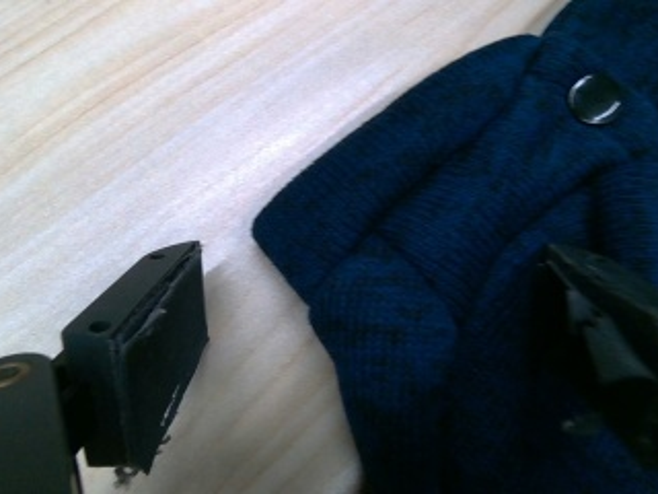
What's the depth to the dark snap button @ (x=599, y=97) (mm)? A rough figure will do. Leave out the unit.
Answer: 98
Looking at this photo, what's the depth of point (x=241, y=81) (mm)? A rough figure will do. Leave out the unit.
Answer: 121
Of point (x=77, y=110) and point (x=418, y=328), which one is farther from the camera?
Answer: point (x=77, y=110)
Point (x=364, y=165) is how far from the camera (mm)? A rough figure will do. Leave out the unit.
Answer: 98
Please report the distance between the lens and point (x=52, y=77). Use mm. A rough figure will do. Leave out the unit.
Answer: 116
